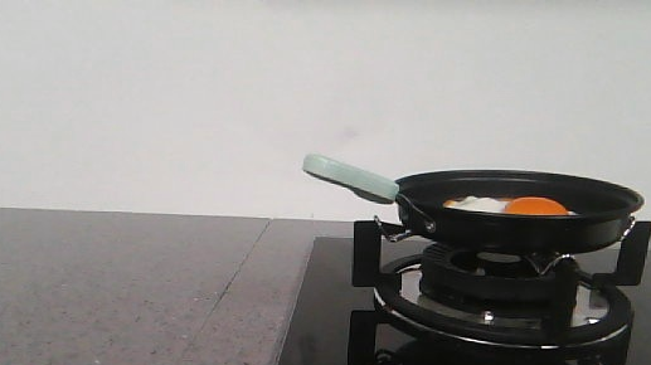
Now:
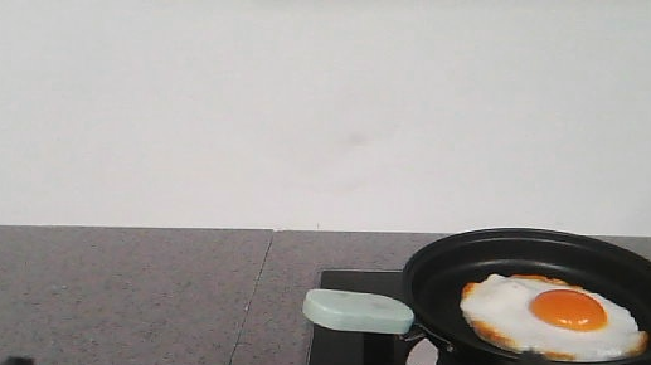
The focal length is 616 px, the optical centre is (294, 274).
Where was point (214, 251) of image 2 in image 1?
[215, 227]
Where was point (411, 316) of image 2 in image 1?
[397, 187]
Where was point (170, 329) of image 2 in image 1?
[173, 266]
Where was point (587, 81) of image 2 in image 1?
[553, 81]
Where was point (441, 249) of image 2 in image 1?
[424, 180]
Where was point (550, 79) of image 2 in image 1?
[521, 80]
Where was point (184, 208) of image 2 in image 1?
[189, 195]
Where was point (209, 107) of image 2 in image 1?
[218, 99]
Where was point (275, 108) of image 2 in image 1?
[277, 101]
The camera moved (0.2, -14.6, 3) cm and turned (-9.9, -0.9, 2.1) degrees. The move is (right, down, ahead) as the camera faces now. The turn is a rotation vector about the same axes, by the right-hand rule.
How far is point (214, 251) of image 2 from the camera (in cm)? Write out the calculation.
Match in image 1: (215, 227)
Lens distortion: small
With the camera's turn undone = (215, 227) rotated by (9.9, 0.9, -2.1) degrees = (219, 121)
Parallax in y = 121 - 251 = -130 px
Pixels from centre = 121 - 274 = -153 px
Depth = (focal length * move down - pixels from centre * move ahead) / parallax = (616 * (-14.6) - (-153) * 3) / (-130) = (-8993.6 - (-459)) / (-130) = -8534.6 / (-130) = 65.7 cm
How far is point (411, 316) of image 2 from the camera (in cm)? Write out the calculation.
Match in image 1: (397, 187)
Lens distortion: small
With the camera's turn undone = (397, 187) rotated by (9.9, 0.9, -2.1) degrees = (406, 70)
Parallax in y = 70 - 316 = -246 px
Pixels from centre = 70 - 274 = -204 px
Depth = (focal length * move down - pixels from centre * move ahead) / parallax = (616 * (-14.6) - (-204) * 3) / (-246) = (-8993.6 - (-612)) / (-246) = -8381.6 / (-246) = 34.1 cm
